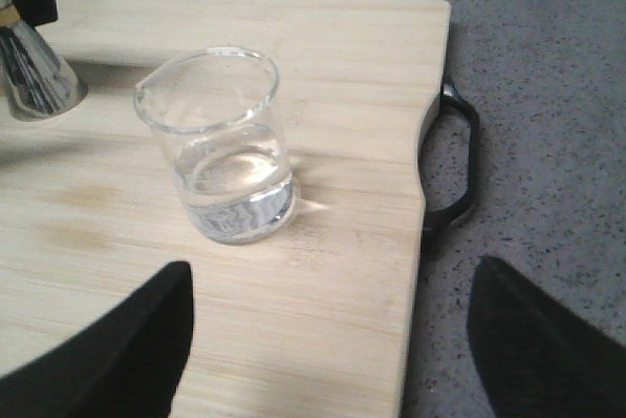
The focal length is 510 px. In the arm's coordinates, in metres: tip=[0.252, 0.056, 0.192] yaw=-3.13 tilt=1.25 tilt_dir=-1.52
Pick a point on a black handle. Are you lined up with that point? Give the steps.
Black handle: at (438, 218)
Where the gripper would land if lowered straight down: (367, 407)
Gap right in the image ≈ 0.034 m
Gap up in the image ≈ 0.073 m
Image right, in the arm's axes = (cos(yaw), sin(yaw)) = (cos(-3.13), sin(-3.13)) = (-1.000, -0.012)
Image up, in the arm's axes = (-sin(yaw), cos(yaw)) = (0.012, -1.000)
Move = gap right × image right + gap up × image up = 0.034 × (-1.000, -0.012) + 0.073 × (0.012, -1.000) = (-0.033, -0.073) m
New position = tip + move = (0.252, 0.056) + (-0.033, -0.073) = (0.219, -0.017) m
Distance to move = √((-0.033)² + (-0.073)²) = 0.080 m
Lined up (within 0.02 m)? 0.080 ≥ 0.02, so no
